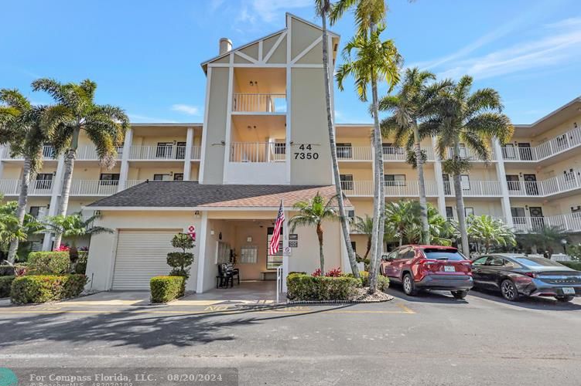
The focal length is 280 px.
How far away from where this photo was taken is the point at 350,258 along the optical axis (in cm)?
999

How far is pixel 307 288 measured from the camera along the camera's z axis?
29.7ft

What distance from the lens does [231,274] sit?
511 inches

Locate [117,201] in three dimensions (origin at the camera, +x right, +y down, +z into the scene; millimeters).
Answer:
(-7219, 376, 11833)

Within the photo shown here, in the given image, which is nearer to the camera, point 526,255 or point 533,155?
point 526,255

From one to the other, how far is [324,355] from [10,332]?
21.7ft

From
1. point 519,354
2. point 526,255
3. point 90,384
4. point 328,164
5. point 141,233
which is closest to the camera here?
point 90,384

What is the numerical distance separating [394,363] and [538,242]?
2017 centimetres

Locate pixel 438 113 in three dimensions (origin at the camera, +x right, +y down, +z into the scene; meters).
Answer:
(8.82, -4.77, 16.40)

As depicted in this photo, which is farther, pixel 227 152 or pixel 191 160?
pixel 191 160

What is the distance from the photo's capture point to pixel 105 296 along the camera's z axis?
1033 cm

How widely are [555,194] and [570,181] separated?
1.22 meters

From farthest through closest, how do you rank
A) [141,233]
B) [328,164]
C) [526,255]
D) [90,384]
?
1. [328,164]
2. [141,233]
3. [526,255]
4. [90,384]

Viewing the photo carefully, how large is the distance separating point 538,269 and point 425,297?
11.5 feet

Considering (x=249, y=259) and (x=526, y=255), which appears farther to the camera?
(x=249, y=259)

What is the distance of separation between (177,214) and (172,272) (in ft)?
8.02

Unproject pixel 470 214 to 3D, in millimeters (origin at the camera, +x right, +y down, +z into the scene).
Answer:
(13645, 1614, 20755)

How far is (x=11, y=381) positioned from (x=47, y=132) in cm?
1188

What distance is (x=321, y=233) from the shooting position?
402 inches

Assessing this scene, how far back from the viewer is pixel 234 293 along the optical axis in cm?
1089

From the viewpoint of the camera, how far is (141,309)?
26.4 feet

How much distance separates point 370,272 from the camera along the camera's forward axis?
9.81 meters

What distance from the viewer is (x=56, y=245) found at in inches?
459
